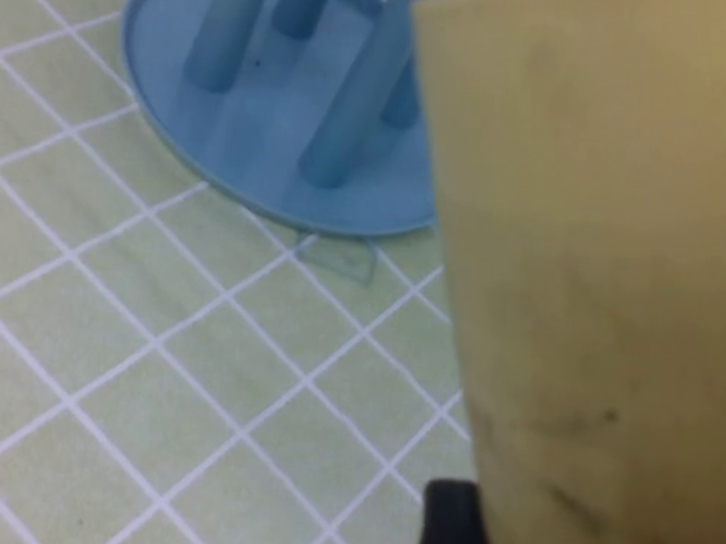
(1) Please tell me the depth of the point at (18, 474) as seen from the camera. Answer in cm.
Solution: 28.0 cm
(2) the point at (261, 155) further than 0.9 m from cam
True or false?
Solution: False
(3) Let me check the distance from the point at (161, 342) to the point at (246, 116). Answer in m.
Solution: 0.121 m
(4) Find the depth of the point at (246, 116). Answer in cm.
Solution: 39.8 cm
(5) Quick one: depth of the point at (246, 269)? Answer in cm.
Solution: 35.7 cm
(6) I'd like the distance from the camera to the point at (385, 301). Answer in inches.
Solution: 14.8 in
